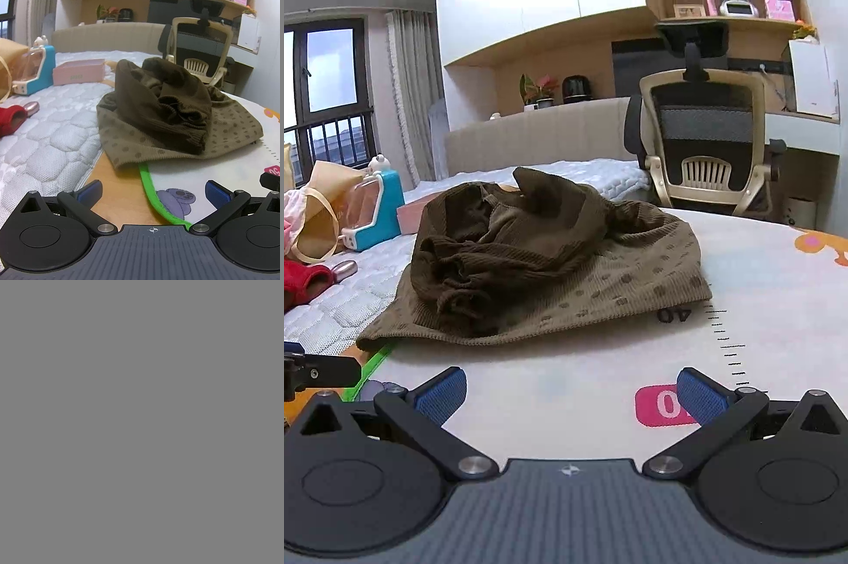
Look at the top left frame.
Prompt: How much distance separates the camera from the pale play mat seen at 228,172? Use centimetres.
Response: ~22.7cm

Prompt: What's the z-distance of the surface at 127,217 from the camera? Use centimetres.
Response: ~16.8cm

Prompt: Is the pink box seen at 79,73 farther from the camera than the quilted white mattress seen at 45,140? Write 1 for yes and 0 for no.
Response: 1

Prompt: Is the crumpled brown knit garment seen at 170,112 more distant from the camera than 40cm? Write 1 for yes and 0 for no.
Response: 0

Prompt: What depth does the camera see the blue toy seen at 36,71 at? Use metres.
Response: ~0.470m

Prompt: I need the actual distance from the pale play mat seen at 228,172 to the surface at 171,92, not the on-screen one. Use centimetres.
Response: ~23.8cm

